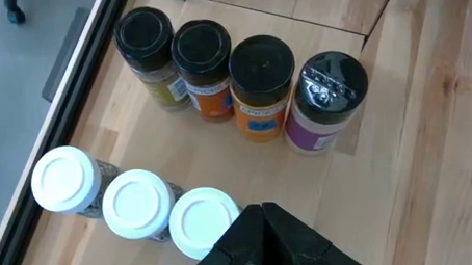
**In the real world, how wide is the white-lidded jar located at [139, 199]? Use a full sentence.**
A grasp on the white-lidded jar located at [139, 199] requires a jaw opening of about 4.4 centimetres.

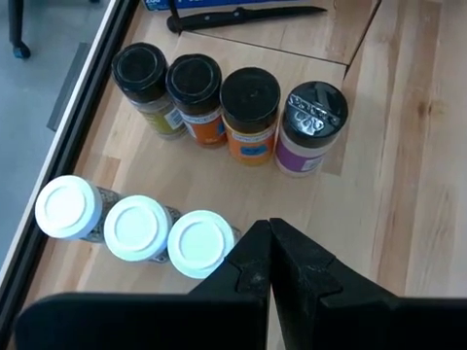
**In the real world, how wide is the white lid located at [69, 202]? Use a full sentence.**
A grasp on the white lid located at [69, 202] requires a jaw opening of about 4.6 centimetres.

